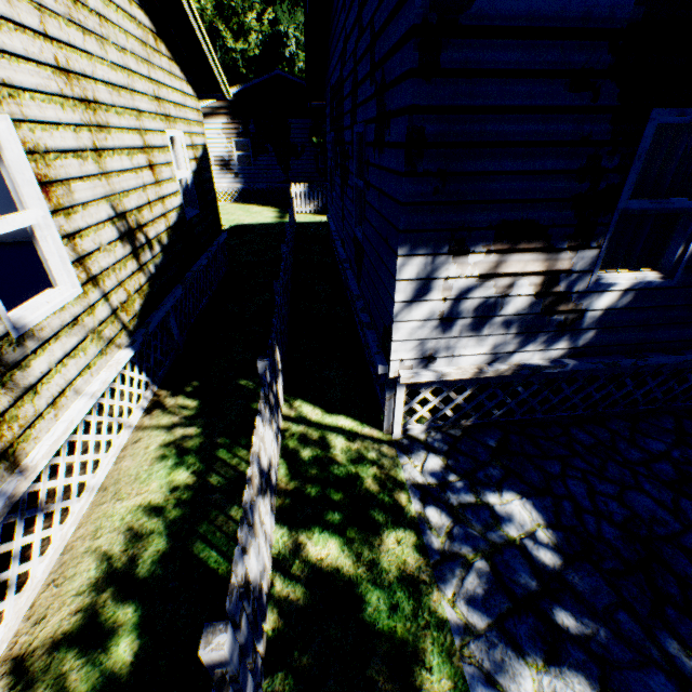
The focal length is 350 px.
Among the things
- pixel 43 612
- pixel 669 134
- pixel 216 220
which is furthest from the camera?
pixel 216 220

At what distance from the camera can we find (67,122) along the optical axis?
3.68m

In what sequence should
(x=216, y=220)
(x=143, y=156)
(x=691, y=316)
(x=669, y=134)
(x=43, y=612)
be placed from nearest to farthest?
(x=43, y=612) → (x=669, y=134) → (x=691, y=316) → (x=143, y=156) → (x=216, y=220)

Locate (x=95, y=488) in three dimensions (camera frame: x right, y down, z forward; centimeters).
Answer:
(-280, 159, 387)

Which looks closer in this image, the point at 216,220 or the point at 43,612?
the point at 43,612

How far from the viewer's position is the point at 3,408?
273cm

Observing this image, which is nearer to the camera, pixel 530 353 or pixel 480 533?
pixel 480 533

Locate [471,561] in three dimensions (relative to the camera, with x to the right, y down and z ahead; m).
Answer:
(1.16, 1.99, 3.20)

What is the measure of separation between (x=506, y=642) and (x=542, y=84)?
4.36 metres

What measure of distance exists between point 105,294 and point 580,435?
6.25 meters

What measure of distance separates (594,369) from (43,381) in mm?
6060

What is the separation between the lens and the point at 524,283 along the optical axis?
3592mm

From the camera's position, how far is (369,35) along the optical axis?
3934mm

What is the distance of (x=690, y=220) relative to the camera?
138 inches

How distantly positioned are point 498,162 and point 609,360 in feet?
9.07

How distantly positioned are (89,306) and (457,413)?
458 centimetres

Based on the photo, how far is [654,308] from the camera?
3934 millimetres

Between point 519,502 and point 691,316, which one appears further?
point 691,316

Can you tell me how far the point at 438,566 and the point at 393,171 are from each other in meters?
3.69

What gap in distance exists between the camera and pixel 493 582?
3049mm

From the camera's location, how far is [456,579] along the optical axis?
307 cm

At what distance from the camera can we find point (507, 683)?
2479mm

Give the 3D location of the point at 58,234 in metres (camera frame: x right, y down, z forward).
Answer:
(-2.85, -1.11, 3.43)
